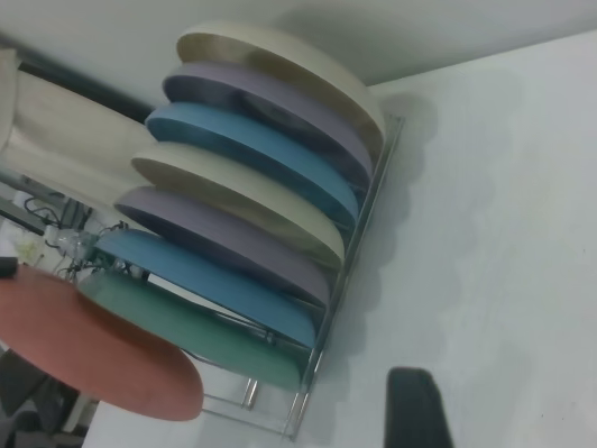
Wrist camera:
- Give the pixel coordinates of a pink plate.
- column 88, row 347
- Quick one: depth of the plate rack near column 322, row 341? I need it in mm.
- Around 566mm.
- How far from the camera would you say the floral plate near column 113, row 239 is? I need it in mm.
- I can't see the floral plate here.
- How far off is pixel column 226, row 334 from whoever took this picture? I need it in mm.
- Around 484mm.
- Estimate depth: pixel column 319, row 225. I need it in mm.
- Around 517mm.
